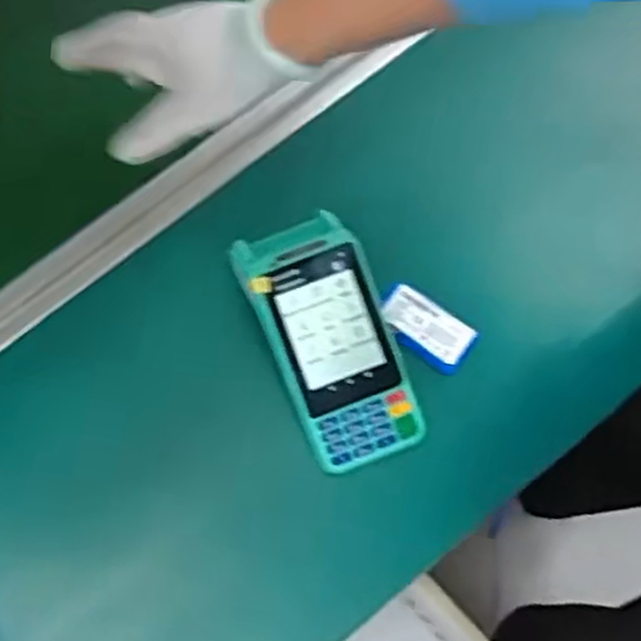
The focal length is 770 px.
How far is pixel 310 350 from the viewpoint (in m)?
0.51

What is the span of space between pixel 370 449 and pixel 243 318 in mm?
132

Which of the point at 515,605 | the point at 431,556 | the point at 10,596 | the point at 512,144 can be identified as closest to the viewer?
the point at 10,596

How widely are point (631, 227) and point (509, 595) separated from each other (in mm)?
753

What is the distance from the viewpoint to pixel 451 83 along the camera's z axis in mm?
581

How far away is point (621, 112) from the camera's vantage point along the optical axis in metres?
0.60

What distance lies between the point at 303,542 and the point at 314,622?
5.0 centimetres

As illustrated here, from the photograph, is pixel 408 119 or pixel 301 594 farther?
pixel 408 119

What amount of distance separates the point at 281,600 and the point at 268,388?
0.14 m

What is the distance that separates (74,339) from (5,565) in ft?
0.54

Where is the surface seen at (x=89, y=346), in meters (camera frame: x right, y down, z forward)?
(-0.169, 0.020, 0.540)

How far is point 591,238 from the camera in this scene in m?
0.61

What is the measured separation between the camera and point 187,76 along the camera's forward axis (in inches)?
17.49

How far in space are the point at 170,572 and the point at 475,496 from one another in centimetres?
21.2

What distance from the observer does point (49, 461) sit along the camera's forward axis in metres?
0.51

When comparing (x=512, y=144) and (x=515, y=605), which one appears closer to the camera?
(x=512, y=144)

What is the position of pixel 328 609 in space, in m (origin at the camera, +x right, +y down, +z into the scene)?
(0.002, 0.187, 0.507)

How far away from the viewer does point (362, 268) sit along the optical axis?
0.52 m

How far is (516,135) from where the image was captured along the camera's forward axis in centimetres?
60.0

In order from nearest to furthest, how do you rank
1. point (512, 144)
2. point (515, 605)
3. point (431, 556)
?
point (431, 556) → point (512, 144) → point (515, 605)

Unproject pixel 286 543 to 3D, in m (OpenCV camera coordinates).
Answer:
(-0.025, 0.150, 0.520)

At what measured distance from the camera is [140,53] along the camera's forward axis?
1.454 ft

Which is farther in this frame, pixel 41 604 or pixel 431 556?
pixel 431 556
